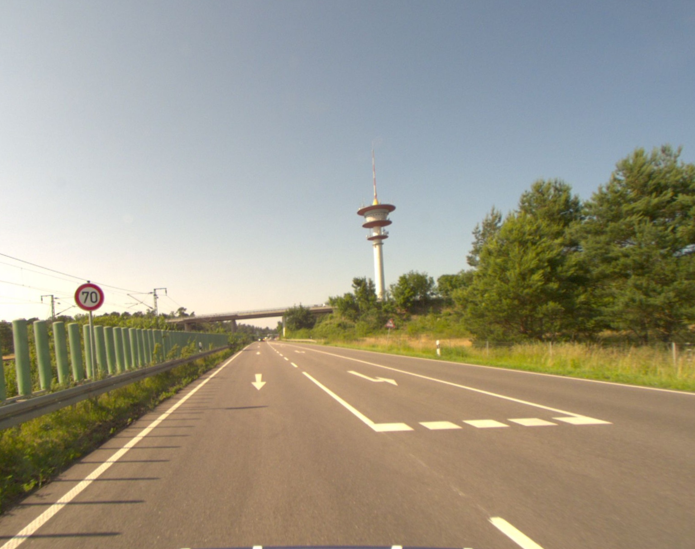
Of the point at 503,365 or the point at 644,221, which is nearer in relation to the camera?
the point at 503,365

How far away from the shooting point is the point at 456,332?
5882 centimetres

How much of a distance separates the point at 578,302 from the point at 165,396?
23.4 m

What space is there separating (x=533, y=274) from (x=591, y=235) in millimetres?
4052

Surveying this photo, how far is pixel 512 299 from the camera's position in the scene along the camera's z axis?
1057 inches

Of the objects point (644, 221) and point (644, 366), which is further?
point (644, 221)

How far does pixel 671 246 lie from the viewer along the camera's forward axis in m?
24.8

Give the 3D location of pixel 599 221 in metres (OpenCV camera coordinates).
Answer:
(13.54, -2.61, 27.83)

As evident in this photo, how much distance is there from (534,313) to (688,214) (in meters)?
8.68

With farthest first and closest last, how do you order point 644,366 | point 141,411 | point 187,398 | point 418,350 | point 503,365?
point 418,350
point 503,365
point 644,366
point 187,398
point 141,411

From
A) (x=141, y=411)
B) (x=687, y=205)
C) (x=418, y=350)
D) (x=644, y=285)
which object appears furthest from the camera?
(x=418, y=350)

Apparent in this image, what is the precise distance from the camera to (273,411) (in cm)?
853

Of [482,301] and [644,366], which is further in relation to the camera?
[482,301]

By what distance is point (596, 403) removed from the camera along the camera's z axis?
10.1m

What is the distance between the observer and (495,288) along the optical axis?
27.2 metres

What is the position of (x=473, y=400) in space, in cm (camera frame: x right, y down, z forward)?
(284, 306, 1035)

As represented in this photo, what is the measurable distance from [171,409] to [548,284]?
2463 cm

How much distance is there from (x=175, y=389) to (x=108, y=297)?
463 centimetres

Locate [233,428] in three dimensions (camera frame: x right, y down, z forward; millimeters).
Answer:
(-2102, 2790, 6947)

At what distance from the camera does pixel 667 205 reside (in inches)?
1051

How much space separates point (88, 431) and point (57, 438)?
0.69m

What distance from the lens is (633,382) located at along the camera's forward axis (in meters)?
13.5

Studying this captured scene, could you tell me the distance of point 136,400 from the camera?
9.22m
